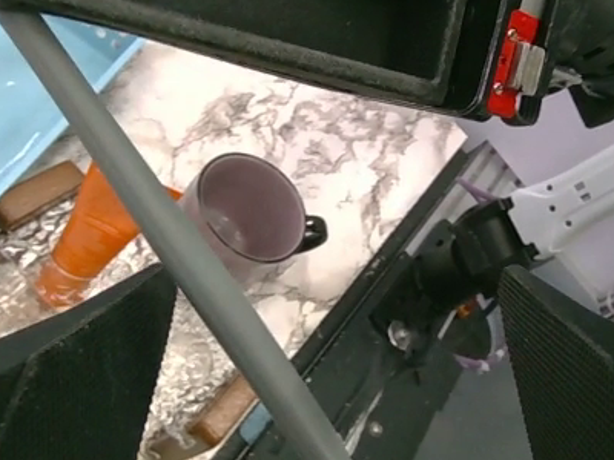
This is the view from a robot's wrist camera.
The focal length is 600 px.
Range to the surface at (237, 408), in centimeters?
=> Estimated at 37.4 centimeters.
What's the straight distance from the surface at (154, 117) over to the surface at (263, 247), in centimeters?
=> Looks like 15.9 centimeters.
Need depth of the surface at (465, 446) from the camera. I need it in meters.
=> Maybe 0.573 meters.
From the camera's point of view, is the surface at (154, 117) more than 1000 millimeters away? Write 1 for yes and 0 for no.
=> 0
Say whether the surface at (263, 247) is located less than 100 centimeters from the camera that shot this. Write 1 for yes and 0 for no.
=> 1
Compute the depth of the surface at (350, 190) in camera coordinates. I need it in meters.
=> 0.648 meters from the camera.
